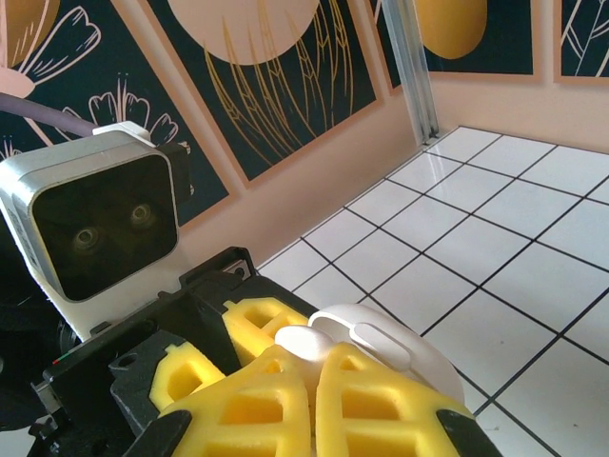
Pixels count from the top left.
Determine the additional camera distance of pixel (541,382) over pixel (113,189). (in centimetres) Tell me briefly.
24.7 cm more distance.
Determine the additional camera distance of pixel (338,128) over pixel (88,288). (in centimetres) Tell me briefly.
62.0 cm more distance.
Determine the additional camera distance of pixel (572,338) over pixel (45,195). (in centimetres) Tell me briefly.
28.0 cm more distance.
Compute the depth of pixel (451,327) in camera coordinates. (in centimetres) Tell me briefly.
43.4 cm, roughly.
